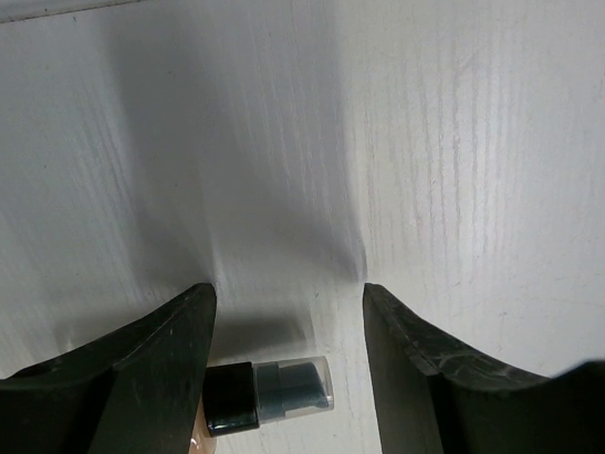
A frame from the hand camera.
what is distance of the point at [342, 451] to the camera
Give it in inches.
7.7 inches

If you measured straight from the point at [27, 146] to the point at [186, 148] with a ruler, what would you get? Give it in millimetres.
43 millimetres

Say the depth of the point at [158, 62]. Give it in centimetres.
11.6 centimetres

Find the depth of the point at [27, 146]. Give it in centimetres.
12.1 centimetres

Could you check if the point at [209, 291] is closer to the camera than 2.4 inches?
nope

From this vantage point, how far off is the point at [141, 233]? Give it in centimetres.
13.6 centimetres

